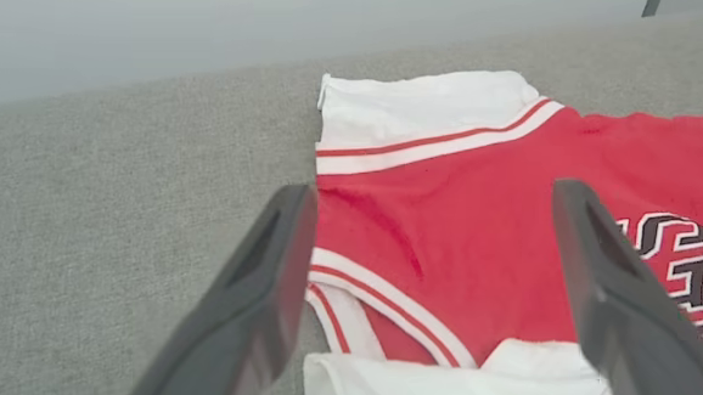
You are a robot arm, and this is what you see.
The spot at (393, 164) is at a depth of 325 mm.
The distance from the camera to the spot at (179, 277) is 316 mm.
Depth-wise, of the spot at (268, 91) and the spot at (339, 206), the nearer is the spot at (339, 206).
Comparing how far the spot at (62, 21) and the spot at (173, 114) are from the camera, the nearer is the spot at (173, 114).
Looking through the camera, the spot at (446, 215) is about 314 mm away.
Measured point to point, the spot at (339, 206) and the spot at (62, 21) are 374 mm apart.
